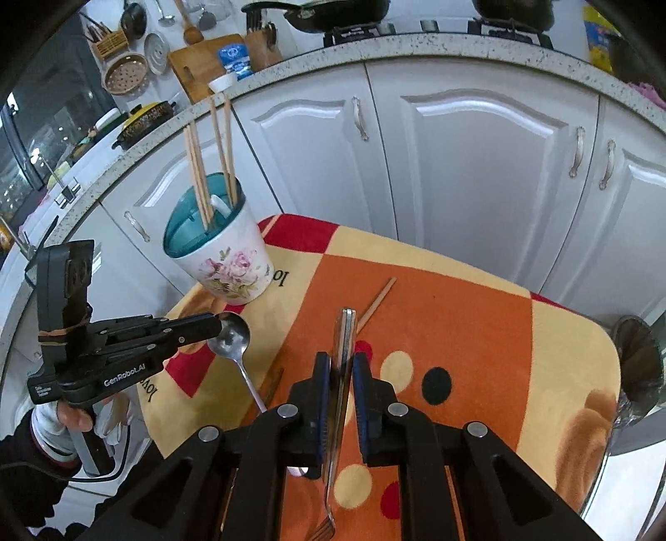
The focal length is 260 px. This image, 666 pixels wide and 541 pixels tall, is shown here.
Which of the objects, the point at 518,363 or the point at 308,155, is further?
the point at 308,155

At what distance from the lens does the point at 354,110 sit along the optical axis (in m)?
0.441

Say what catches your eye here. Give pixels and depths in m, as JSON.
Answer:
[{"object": "spoon", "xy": [230, 333], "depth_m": 0.209}, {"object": "table", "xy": [479, 333], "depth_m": 0.219}, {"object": "fork", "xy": [339, 400], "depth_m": 0.114}, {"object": "flowered cup", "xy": [225, 266], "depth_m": 0.266}]

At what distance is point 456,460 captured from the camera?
6.2 cm

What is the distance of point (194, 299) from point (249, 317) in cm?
13.1

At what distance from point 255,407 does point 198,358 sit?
11.6 centimetres

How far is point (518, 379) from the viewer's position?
0.181 m

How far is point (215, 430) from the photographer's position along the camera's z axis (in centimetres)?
6.7

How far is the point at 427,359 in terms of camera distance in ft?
0.727

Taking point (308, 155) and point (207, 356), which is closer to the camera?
point (207, 356)

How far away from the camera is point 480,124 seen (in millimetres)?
332

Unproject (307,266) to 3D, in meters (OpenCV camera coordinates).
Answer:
(-0.036, -0.039, 0.338)

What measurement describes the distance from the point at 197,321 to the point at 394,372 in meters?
0.178

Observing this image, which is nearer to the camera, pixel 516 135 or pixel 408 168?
pixel 516 135

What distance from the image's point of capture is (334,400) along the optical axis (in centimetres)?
11.4

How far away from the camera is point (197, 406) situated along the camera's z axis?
0.822ft

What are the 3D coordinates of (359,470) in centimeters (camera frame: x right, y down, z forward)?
(2.0, 14.6, 17.8)

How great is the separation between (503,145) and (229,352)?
1.754ft
